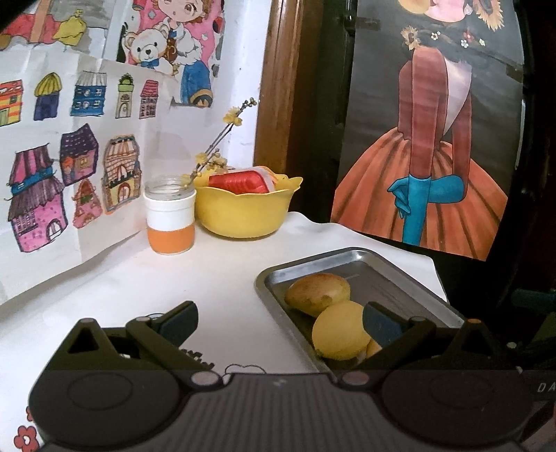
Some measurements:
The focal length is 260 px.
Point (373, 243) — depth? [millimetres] 502 millimetres, roughly.
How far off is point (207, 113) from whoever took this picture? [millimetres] Looks like 459 millimetres.
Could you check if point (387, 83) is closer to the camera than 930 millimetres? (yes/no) Yes
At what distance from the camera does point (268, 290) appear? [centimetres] 31.0 centimetres or so.
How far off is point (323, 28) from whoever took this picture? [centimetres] Somewhere near 56.3 centimetres.
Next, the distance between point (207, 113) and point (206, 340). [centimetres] About 42.6 centimetres apart.
